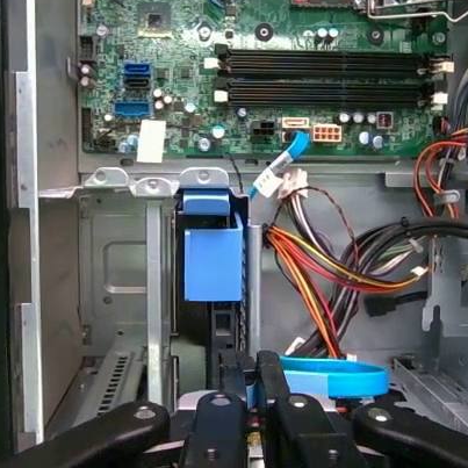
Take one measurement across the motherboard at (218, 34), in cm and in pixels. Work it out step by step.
True span ~ 24.7 cm
Endpoints: (79, 34), (447, 34)
Span in pixels = 447 - 79 = 368 px
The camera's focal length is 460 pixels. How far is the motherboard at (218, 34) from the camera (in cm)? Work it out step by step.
Distance = focal length * true span / span in pixels = 460 * 24.7 / 368 = 30.9 cm
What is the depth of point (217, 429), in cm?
9.8
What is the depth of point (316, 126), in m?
0.30
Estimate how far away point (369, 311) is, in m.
0.33
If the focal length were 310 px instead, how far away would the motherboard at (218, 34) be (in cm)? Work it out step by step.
Distance = focal length * true span / span in pixels = 310 * 24.7 / 368 = 20.8 cm
